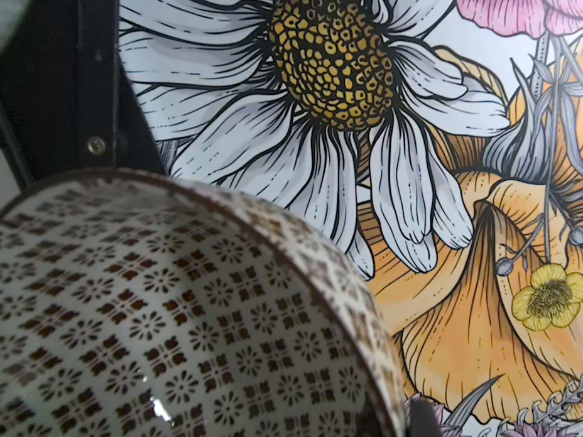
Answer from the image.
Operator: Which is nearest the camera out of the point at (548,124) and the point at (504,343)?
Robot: The point at (548,124)
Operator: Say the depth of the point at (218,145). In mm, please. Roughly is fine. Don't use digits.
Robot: Three hundred thirty-one millimetres
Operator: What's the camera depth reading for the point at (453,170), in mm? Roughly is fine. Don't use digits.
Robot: Three hundred three millimetres
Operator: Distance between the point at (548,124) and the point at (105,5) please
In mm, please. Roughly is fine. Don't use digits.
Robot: Two hundred eighty-two millimetres
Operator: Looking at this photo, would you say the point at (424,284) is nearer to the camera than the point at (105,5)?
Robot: No
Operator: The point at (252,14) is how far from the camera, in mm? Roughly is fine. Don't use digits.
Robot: Two hundred ninety-seven millimetres
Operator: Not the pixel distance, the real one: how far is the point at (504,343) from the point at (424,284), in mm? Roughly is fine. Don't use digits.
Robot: Eighty-nine millimetres
